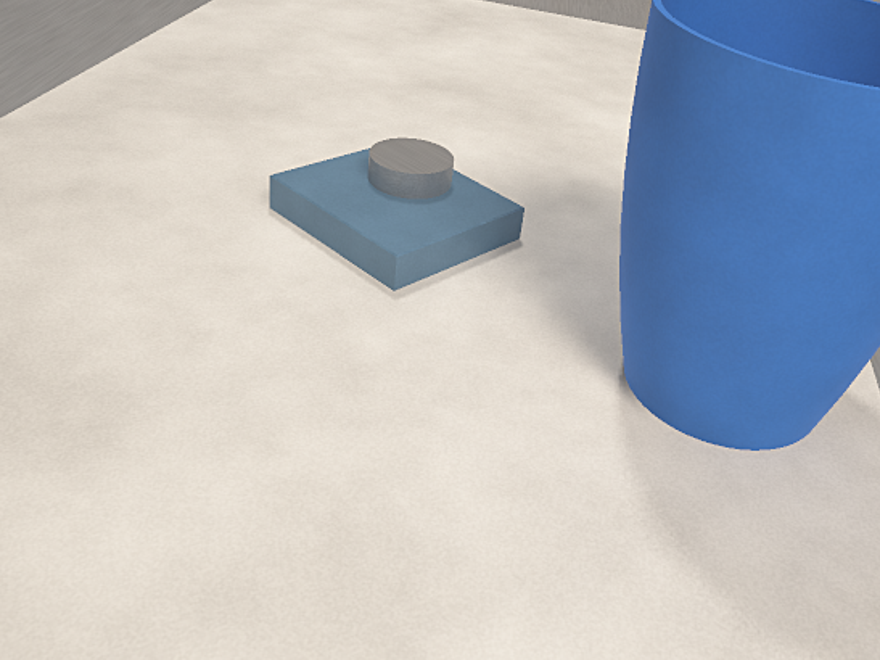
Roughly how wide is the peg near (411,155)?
Around 0.027 m

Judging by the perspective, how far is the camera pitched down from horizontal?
Around 35 degrees

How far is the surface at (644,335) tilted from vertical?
Around 13 degrees

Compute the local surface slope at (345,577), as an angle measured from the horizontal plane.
Around 0 degrees

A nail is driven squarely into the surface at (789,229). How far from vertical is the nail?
Around 85 degrees

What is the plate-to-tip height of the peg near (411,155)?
Around 0.009 m

